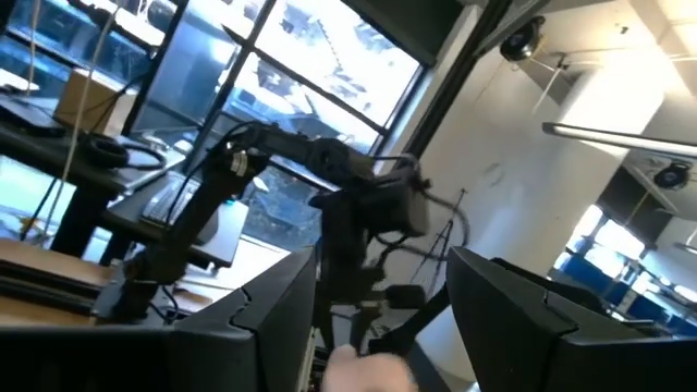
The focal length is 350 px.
Q: Which sits closer to the camera, the spot at (314,60) or the spot at (68,69), in this frame? Reply in plain English.
A: The spot at (314,60) and the spot at (68,69) differ in depth, and the closer of them is the spot at (68,69).
Q: How far from the camera would you say the spot at (517,81) is? Reply in plain English.
A: The range from the camera to the spot at (517,81) is 3.42 m.
Q: I need to know which of the spot at (136,218) and the spot at (298,65) is farther from the camera. Reply in plain English.
A: Checking the spot at (136,218) against the spot at (298,65), the farther from the camera turns out to be the spot at (298,65).
Q: The spot at (440,34) is how far from the camera? Reply in plain English.
A: In this image, the depth of the spot at (440,34) is roughly 3.44 m.
Q: is the camera less than 2 m away from the spot at (225,114)
A: No
Q: Any idea how far the spot at (68,69) is from the spot at (440,34)? Reply in plain English.
A: The distance of the spot at (68,69) from the spot at (440,34) is about 3.19 m.
